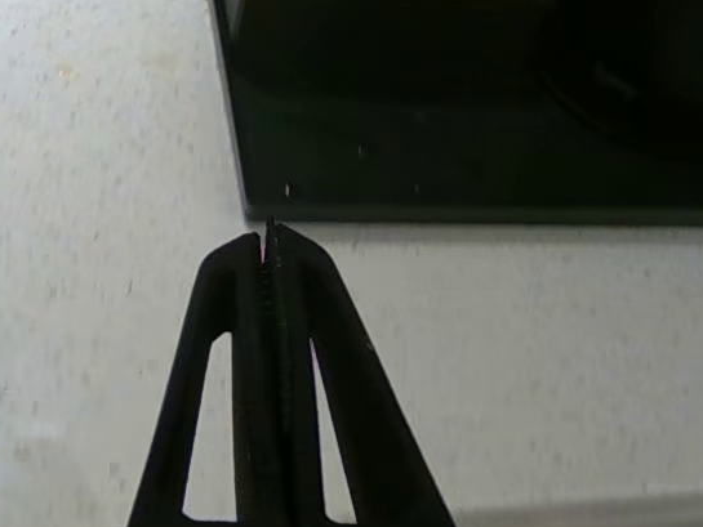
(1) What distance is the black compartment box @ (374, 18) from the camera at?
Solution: Roughly 43.2 cm.
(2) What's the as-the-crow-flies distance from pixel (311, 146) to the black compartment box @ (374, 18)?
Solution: Roughly 7.2 cm in a straight line.
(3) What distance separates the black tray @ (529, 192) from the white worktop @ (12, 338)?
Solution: My estimate is 26.9 cm.
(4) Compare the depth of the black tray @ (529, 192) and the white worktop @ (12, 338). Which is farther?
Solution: The black tray is more distant.
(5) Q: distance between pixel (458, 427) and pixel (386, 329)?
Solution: ~5.3 cm
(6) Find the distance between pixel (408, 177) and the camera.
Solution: 43.1 cm, roughly.
